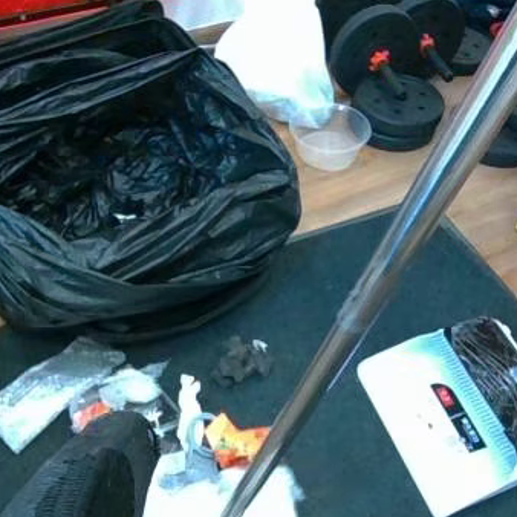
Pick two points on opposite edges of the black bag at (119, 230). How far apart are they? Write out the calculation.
Real size: about 44.0 cm
Edge pixels: (79, 51), (144, 338)
Size in the image = sqrt((144 - 79)^2 + (338 - 51)^2) = 294 px
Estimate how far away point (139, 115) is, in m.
1.028
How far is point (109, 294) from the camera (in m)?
0.806
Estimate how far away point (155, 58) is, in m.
0.944
